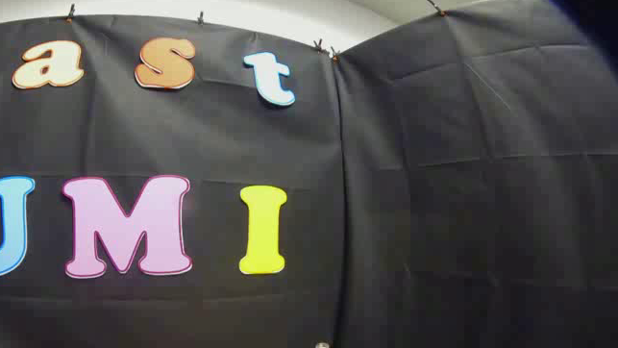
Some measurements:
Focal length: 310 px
Query: camera to the spot at pixel 61,53 distance pls
Measure in centimeters. Digits only.
Result: 75.1
Query: The spot at pixel 150,116 or the spot at pixel 361,200: which one is nearer the camera?
Result: spot at pixel 150,116
Query: At what distance from the camera does the spot at pixel 426,122 appear? Measure in centimeters. Digits only.
Result: 102.5
Query: What distance separates the spot at pixel 440,122 from the camera? Measure in centimeters. Digits only.
Result: 97.8
